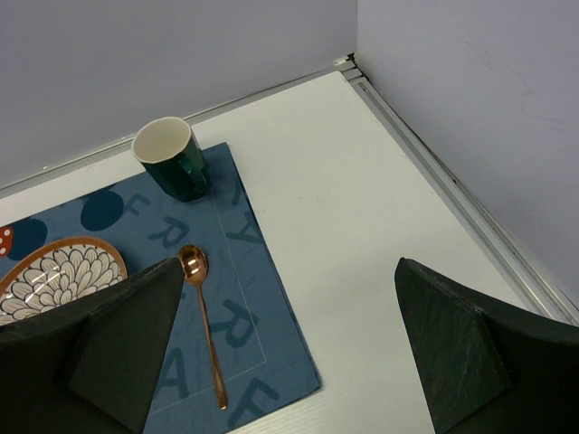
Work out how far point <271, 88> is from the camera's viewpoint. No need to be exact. Roughly 0.69 metres.
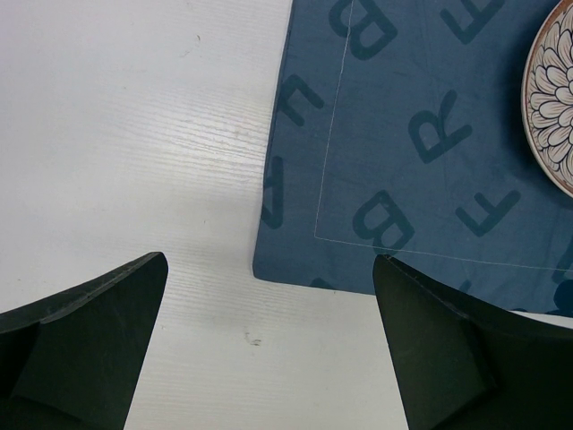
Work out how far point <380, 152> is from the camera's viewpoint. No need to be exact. Roughly 0.31 metres.
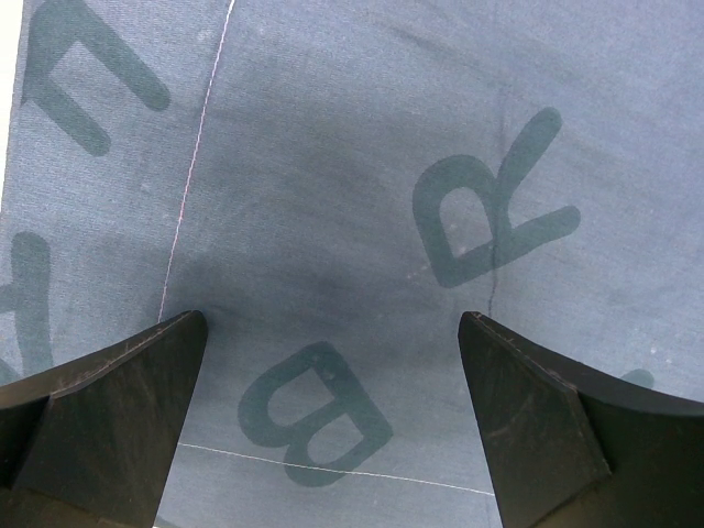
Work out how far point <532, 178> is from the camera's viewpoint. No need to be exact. Roughly 0.15 metres.
